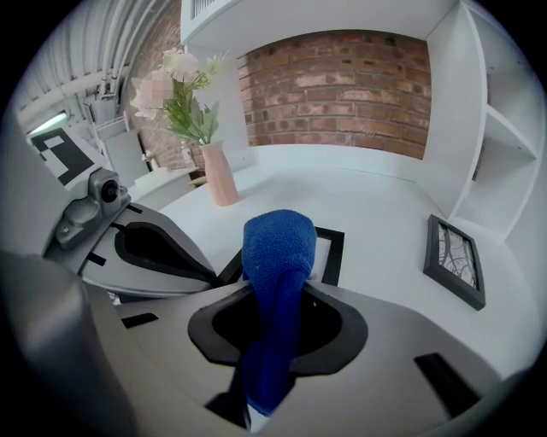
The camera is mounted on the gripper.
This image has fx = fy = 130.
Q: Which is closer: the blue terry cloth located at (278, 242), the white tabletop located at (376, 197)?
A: the blue terry cloth
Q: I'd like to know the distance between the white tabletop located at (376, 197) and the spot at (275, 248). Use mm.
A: 273 millimetres
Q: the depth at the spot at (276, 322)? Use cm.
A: 7.3 centimetres
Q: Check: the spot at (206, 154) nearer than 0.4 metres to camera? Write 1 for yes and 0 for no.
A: 1
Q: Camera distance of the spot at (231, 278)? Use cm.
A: 11.9 centimetres
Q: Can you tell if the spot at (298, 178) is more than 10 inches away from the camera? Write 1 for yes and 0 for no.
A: 1
